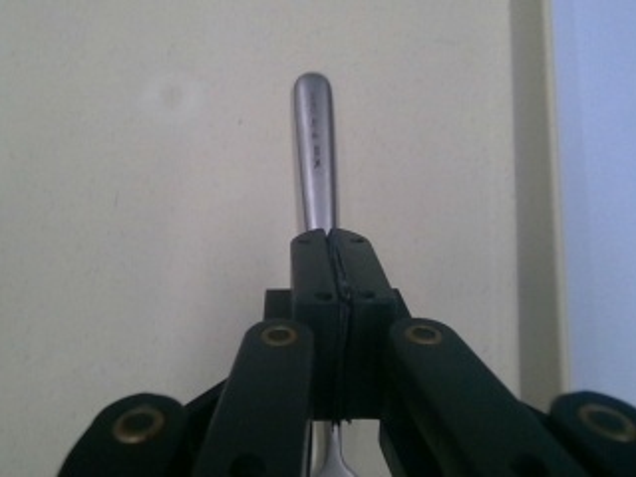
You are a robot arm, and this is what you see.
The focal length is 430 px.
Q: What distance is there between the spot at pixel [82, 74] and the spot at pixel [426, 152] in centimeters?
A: approx 13.2 cm
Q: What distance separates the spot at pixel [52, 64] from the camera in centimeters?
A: It's 15.7 cm away.
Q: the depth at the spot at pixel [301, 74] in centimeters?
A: 16.5 cm.
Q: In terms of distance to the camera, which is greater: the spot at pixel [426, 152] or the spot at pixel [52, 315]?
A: That's the spot at pixel [426, 152].
